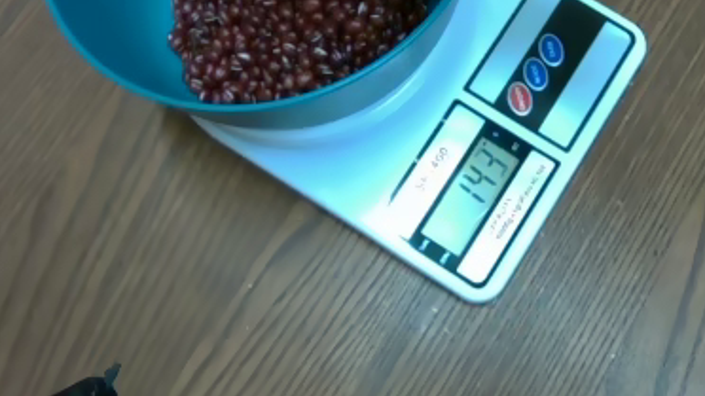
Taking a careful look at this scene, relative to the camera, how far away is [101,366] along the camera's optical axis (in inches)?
11.94

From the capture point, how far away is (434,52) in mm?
284

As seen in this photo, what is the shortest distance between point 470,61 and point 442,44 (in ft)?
0.051

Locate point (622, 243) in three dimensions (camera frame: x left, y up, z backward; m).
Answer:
(-0.123, -0.021, -0.266)

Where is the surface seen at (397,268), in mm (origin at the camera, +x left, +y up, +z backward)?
(-22, -32, -285)

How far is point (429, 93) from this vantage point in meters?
0.280

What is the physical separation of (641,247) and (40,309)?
28.7 centimetres

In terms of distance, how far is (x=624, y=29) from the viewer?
0.275 metres

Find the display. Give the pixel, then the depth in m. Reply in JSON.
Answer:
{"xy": [480, 182], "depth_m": 0.270}

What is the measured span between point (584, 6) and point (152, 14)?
197mm

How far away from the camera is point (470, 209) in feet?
0.880

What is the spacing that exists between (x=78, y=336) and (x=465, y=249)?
0.622 ft

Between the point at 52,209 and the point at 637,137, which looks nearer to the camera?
the point at 637,137

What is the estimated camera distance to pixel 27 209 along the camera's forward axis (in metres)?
0.335

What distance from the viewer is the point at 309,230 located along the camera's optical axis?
299mm

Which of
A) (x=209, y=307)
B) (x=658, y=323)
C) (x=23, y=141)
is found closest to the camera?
(x=658, y=323)

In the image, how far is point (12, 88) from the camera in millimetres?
357

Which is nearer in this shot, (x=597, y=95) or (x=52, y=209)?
(x=597, y=95)
